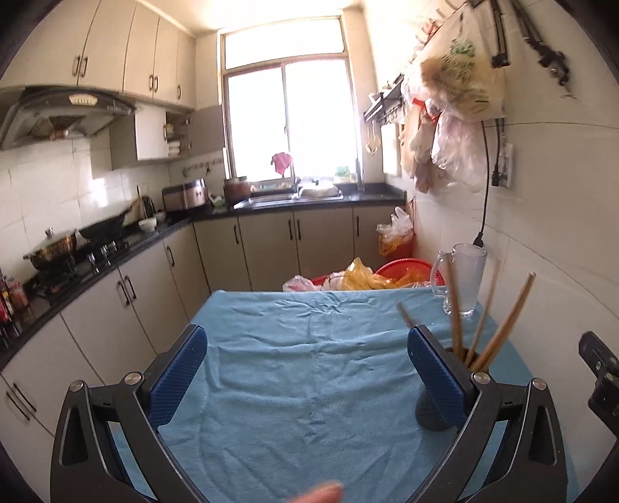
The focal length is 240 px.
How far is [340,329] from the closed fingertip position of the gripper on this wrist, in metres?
0.363

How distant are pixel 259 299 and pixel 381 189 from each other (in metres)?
1.481

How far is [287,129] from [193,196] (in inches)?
37.90

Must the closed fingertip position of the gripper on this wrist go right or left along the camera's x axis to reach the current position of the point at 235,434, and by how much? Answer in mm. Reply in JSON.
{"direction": "left", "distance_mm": 101}

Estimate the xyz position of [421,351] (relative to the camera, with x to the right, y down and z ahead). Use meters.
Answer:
(0.050, 0.041, 0.091)

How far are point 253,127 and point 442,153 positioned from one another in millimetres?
1761

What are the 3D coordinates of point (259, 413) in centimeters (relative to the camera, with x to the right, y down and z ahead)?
(-7.1, 22.9, 29.2)

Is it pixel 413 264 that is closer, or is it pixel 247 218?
pixel 413 264

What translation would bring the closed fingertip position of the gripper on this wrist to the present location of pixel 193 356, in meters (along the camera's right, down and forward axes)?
(-0.051, 0.009, -0.039)

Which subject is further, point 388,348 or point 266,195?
point 266,195

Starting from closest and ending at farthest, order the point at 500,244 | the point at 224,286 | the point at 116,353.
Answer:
the point at 500,244, the point at 116,353, the point at 224,286

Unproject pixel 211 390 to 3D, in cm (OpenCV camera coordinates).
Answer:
(-16.0, 22.1, 32.8)

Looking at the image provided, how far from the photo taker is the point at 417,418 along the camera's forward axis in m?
0.253

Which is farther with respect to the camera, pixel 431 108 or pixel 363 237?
pixel 363 237

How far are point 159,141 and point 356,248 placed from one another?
1653mm

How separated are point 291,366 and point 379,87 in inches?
77.80

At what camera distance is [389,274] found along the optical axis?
0.981 meters

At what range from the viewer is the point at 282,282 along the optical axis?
5.422 feet

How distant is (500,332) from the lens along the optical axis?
0.202 m

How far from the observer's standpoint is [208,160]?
6.142 feet

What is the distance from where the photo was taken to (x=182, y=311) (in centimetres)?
136.3

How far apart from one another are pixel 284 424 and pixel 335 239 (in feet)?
4.248

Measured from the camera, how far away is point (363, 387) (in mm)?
327

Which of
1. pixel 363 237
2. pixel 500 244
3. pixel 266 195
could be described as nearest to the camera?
pixel 500 244

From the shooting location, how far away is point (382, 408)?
28.6 centimetres

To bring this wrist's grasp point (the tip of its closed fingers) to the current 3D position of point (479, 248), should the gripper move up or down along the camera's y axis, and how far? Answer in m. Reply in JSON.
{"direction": "up", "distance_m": 0.056}

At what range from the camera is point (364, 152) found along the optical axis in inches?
68.09
